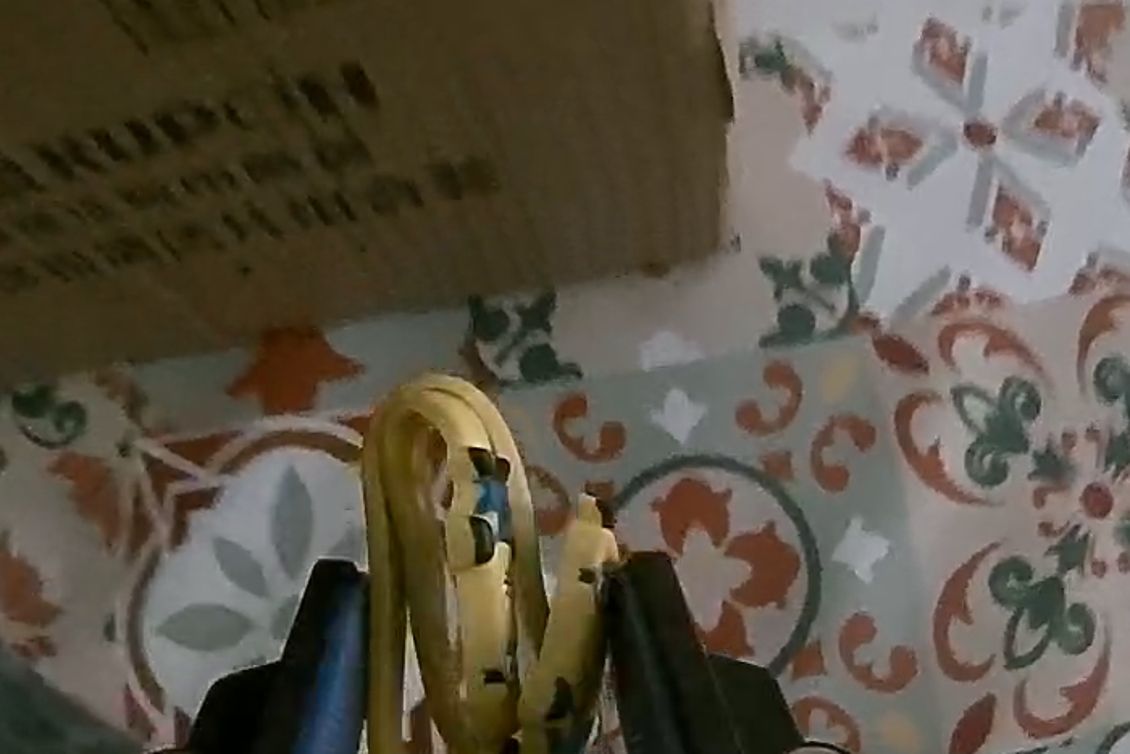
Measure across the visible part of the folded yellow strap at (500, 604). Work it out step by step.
Actual size ≈ 2.8 cm
Opposite edges: (370, 608), (606, 602)
Size in the image = √((606 - 370)² + (608 - 602)²) = 236 px
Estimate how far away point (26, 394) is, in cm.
26.7
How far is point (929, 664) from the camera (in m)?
0.19
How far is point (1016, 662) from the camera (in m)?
0.18
